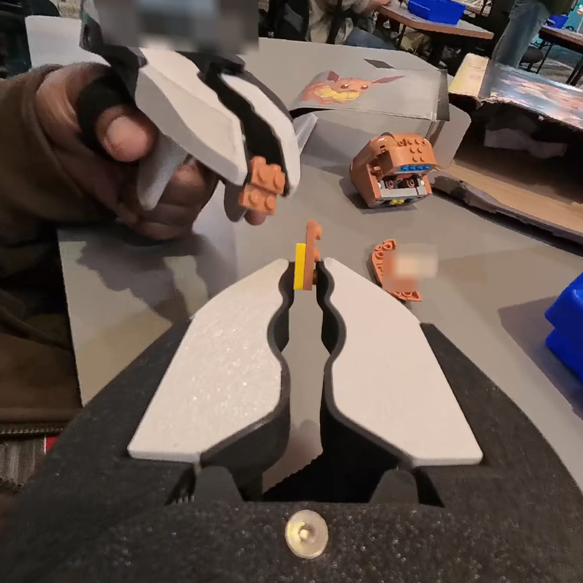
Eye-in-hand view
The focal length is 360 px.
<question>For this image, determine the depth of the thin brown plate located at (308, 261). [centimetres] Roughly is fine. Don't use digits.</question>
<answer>Thirteen centimetres</answer>
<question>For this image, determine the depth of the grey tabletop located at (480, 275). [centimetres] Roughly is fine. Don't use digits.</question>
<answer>Twenty-nine centimetres</answer>
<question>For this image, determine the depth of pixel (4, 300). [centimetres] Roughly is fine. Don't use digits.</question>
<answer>Twenty-one centimetres</answer>
